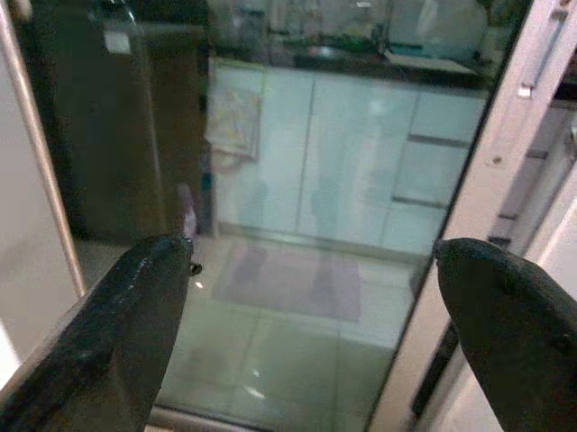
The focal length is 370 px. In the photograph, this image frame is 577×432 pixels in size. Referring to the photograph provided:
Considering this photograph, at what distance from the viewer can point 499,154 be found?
16.51 inches

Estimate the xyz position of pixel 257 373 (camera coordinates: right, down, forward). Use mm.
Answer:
(-74, 372, 838)

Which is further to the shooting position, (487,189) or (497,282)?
(487,189)

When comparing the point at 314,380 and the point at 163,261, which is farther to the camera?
the point at 314,380

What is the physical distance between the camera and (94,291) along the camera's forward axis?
2.74 inches

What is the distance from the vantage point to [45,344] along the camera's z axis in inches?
2.34

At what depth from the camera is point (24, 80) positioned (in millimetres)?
464

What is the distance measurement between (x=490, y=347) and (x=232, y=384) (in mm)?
880

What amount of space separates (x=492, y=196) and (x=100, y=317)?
0.477m

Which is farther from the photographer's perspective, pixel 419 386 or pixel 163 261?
pixel 419 386

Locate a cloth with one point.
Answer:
(232, 121)

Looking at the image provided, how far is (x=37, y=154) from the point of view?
50.0 cm

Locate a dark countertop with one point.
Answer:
(361, 49)

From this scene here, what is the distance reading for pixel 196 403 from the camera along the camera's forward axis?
83.8cm

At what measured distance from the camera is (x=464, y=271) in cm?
8.7

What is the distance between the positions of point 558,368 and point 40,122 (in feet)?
1.979

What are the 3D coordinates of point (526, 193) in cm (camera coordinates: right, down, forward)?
(28.6, -2.3, 44.0)

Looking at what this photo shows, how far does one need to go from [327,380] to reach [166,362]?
0.817 m

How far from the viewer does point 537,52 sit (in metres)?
0.363
